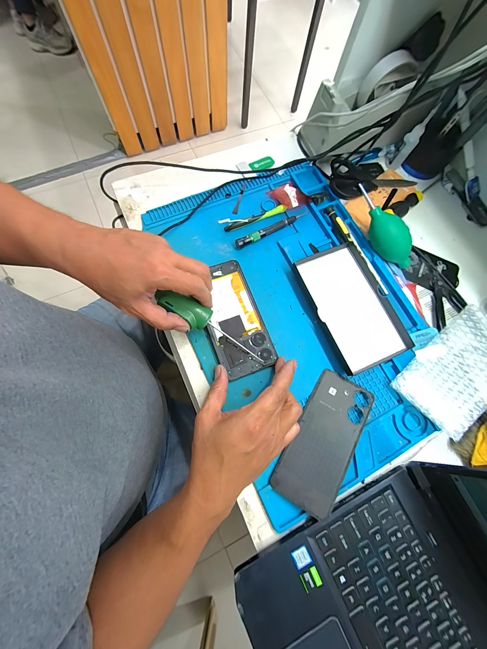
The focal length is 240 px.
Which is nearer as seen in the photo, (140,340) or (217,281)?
(217,281)

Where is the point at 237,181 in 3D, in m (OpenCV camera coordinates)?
(-0.009, -0.242, 0.407)

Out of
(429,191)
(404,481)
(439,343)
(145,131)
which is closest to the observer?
(404,481)

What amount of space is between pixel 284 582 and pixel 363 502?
0.398 feet

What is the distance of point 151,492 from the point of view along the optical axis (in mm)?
424

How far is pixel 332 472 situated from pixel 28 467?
30.1 centimetres

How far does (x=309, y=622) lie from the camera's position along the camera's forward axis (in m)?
0.249

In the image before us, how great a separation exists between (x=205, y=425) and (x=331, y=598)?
8.95 inches

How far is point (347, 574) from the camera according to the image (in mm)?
263

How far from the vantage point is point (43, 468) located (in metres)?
0.193

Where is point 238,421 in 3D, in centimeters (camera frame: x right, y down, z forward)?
(-0.5, 10.0, 24.8)

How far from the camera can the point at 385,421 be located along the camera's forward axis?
32.3cm

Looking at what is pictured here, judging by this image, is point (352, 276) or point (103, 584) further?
point (352, 276)

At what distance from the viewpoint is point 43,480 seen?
186 mm

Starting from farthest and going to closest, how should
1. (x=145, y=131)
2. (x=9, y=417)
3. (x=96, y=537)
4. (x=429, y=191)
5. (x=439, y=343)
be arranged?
(x=145, y=131), (x=429, y=191), (x=439, y=343), (x=96, y=537), (x=9, y=417)

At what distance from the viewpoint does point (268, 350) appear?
328 mm

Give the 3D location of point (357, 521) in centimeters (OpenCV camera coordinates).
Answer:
(13.1, 22.6, 27.6)

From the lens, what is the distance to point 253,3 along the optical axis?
1000 millimetres

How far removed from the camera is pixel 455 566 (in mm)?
270

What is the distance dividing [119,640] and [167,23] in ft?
5.787

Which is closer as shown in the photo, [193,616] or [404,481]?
[404,481]

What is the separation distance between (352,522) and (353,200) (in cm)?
46.4

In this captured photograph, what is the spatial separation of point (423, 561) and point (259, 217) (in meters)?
0.490
